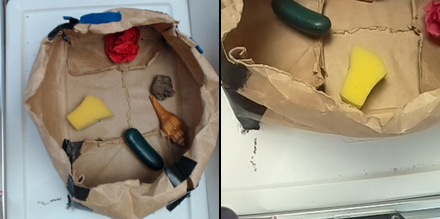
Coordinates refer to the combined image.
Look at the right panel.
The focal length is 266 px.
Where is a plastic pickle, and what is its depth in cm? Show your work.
Position in the image: (300, 15)
Edges: (294, 28), (305, 7)
Apparent span = √((305 − 294)² + (28 − 7)²) = 24 px
Physical span ≈ 2.5 cm
Depth = focal length × physical span ÷ apparent span = 266 × 2.5 ÷ 24 = 27.7 cm
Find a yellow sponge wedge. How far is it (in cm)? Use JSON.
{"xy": [362, 77], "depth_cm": 26.0}
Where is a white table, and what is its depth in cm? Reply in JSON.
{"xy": [356, 167], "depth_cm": 28.3}
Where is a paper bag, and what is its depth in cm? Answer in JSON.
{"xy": [332, 116], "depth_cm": 16.7}
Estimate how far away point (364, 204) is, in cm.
28.0
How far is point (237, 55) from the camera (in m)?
0.167
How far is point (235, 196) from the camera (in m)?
0.286
